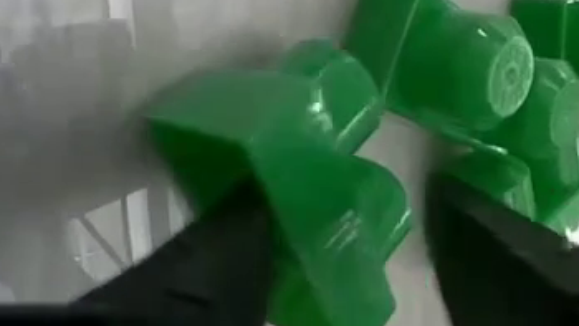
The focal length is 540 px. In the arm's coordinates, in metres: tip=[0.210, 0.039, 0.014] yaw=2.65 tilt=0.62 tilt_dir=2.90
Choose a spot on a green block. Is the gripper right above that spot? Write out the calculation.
Green block: pixel (293, 179)
Spot straight below the gripper: (346, 198)
Offset right in the picture ≈ -0.014 m
Offset up in the picture ≈ 0.006 m
Picture right, in the arm's axes = (cos(yaw), sin(yaw)) = (cos(2.65), sin(2.65)) = (-0.882, 0.472)
Picture up, in the arm's axes = (-sin(yaw), cos(yaw)) = (-0.472, -0.882)
Move = offset right × picture right + offset up × picture up = -0.014 × (-0.882, 0.472) + 0.006 × (-0.472, -0.882) = (0.010, -0.012) m
Goal = tip + move = (0.210, 0.039) + (0.010, -0.012) = (0.220, 0.027) m
Distance to move = √(0.010² + (-0.012)²) = 0.016 m
Lined up (within 0.02 m)? 0.016 < 0.02, so yes
